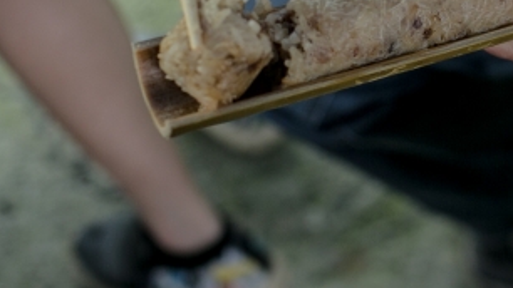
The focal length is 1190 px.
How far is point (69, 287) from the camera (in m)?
1.14
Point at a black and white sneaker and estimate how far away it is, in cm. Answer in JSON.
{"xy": [173, 275], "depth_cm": 109.3}
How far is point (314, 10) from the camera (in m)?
0.66
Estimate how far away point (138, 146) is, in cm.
99.3
